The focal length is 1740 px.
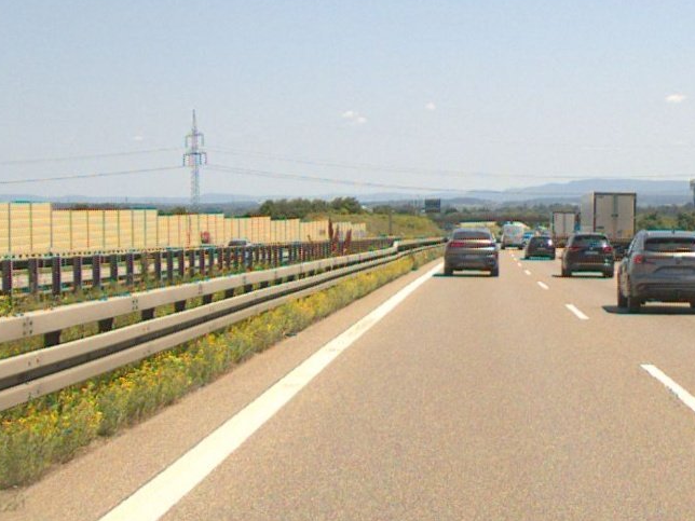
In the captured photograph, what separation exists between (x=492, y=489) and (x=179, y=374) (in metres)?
6.11

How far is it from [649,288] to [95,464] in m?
22.6

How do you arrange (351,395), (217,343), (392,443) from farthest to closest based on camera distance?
(217,343)
(351,395)
(392,443)

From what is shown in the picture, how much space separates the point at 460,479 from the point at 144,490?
192 cm

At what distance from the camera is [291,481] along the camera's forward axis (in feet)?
35.9

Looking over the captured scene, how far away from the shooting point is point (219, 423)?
13.9 metres

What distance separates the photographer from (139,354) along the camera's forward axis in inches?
609

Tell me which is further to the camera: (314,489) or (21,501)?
(314,489)

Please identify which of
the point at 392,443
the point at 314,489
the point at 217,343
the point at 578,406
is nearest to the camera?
the point at 314,489

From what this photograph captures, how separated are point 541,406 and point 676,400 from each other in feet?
4.68

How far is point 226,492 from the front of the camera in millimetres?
10237

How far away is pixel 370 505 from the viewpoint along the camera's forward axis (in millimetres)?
9757

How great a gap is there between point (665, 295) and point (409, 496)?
23.6m

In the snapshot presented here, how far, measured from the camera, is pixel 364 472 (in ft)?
36.2

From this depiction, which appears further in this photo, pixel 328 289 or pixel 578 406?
pixel 328 289

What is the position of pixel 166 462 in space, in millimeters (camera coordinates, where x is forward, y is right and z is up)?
(11571, -1167, -1256)

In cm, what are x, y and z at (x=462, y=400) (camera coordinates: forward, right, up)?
(1582, 105, -121)

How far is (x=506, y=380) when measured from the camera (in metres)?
17.9

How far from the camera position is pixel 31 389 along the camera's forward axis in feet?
38.5

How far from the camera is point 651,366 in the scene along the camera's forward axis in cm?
1976

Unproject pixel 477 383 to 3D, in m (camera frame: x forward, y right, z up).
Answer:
(17.58, 1.31, -1.18)

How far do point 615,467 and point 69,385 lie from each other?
4241 mm

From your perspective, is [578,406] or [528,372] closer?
[578,406]
